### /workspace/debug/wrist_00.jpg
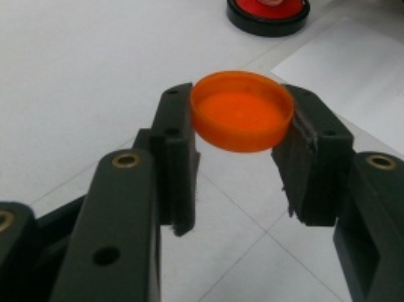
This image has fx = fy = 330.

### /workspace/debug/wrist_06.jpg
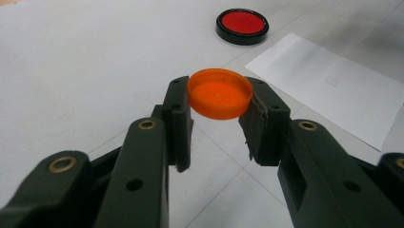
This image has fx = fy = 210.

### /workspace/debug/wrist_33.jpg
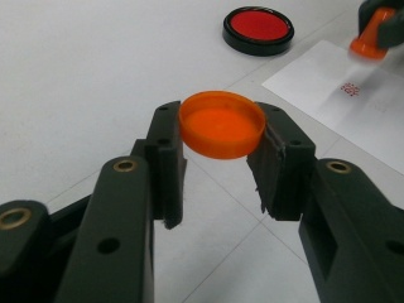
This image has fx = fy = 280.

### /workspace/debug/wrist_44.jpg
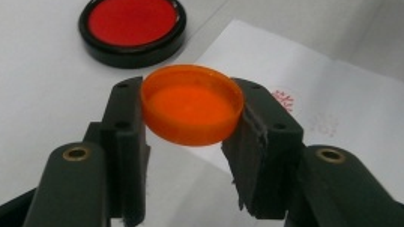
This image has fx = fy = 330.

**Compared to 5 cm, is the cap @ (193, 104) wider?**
No

